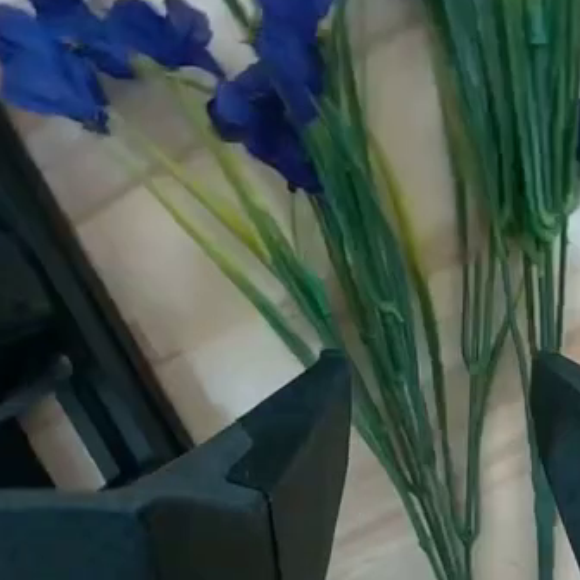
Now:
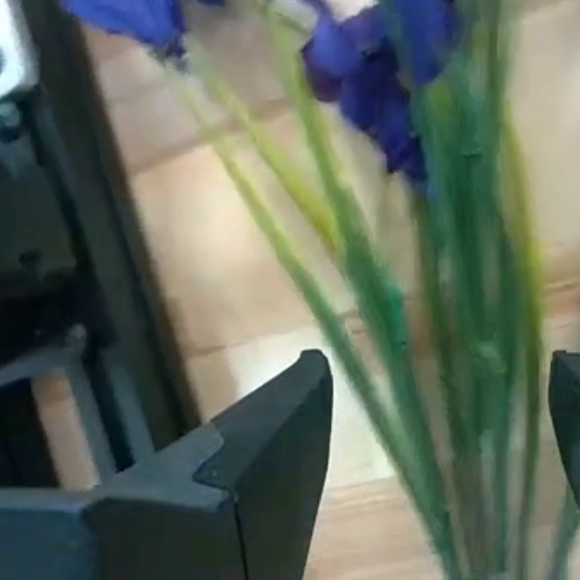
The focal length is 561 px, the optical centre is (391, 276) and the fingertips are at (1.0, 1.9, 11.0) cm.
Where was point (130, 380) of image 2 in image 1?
[114, 393]
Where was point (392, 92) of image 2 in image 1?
[284, 129]
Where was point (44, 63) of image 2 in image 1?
out of view
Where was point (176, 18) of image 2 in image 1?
[98, 95]
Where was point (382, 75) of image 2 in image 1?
[273, 118]
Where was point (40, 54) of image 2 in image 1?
out of view
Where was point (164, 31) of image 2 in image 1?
[90, 109]
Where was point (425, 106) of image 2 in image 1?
[311, 137]
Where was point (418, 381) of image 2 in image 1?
[343, 341]
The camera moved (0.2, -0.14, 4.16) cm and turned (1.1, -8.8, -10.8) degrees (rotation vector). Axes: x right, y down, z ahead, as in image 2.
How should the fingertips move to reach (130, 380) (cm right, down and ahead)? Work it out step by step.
Match in image 1: (114, 393)
Lens distortion: small
With the camera's turn undone = (114, 393) rotated by (-1.1, 8.8, 10.8) degrees = (197, 353)
Parallax in x = 197 - 130 = 67 px
Pixels from centre = 197 - 391 = -194 px
Depth = (focal length · move right - pixels from centre · move ahead) / parallax = (561 · 0.2 - (-194) · 4.16) / 67 = (112.2 - (-807.04)) / 67 = 919.24 / 67 = 13.7 cm
Right of the camera = (x - centre x) · depth / focal length = (130 - 391) · 13.7 / 561 = -6.4 cm
Down from the camera = (y - centre y) · depth / focal length = (380 - 276) · 13.7 / 561 = 2.5 cm
Offset = (right, down, depth) - fingertips = (-6.4, 2.5, 13.7) - (1.0, 1.9, 11.0) = (-7.4, 0.6, 2.7) cm
Between the fingers? no
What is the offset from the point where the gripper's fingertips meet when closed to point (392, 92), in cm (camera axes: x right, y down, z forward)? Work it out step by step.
Match in image 1: (284, 129)
Lens distortion: small
With the camera's turn undone = (284, 129) rotated by (-1.1, 8.8, 10.8) degrees = (399, 133)
Parallax in y = 133 - 92 = 41 px
Pixels from centre = 133 - 276 = -143 px
Depth = (focal length · move down - pixels from centre · move ahead) / parallax = (561 · (-0.14) - (-143) · 4.16) / 41 = (-78.54 - (-594.88)) / 41 = 516.34 / 41 = 12.6 cm
Right of the camera = (x - centre x) · depth / focal length = (392 - 391) · 12.6 / 561 = 0.0 cm
Down from the camera = (y - centre y) · depth / focal length = (92 - 276) · 12.6 / 561 = -4.1 cm
Offset = (right, down, depth) - fingertips = (0.0, -4.1, 12.6) - (1.0, 1.9, 11.0) = (-1.0, -6.0, 1.6) cm
Between the fingers? no
